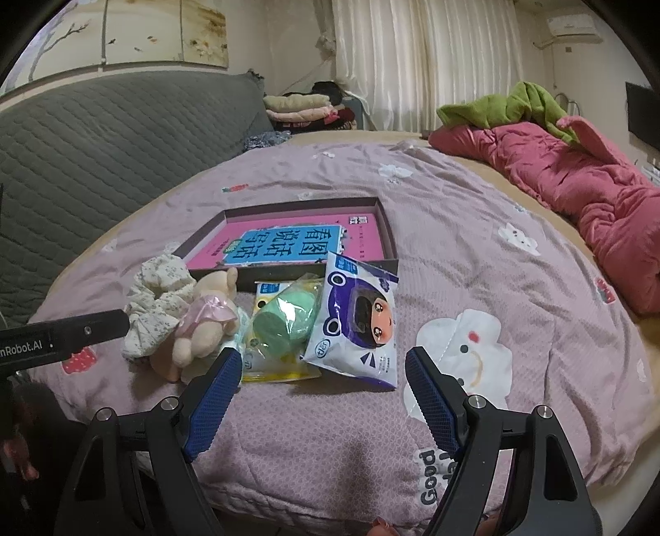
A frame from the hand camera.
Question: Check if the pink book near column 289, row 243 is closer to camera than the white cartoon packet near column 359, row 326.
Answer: no

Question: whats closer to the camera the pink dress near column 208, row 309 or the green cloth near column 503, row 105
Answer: The pink dress is the nearer one.

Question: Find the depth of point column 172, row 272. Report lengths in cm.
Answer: Estimated at 21.6 cm.

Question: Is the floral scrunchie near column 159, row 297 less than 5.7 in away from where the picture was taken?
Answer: no

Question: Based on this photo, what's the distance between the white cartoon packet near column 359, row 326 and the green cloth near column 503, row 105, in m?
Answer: My estimate is 1.145 m.

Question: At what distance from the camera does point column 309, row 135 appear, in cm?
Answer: The depth is 149.6 cm.

